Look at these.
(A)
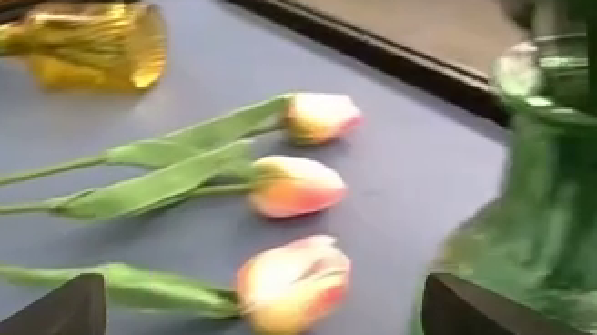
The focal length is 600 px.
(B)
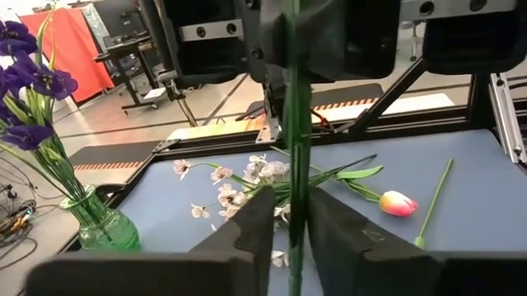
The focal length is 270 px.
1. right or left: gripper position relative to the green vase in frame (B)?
right
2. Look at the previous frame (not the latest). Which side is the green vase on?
right
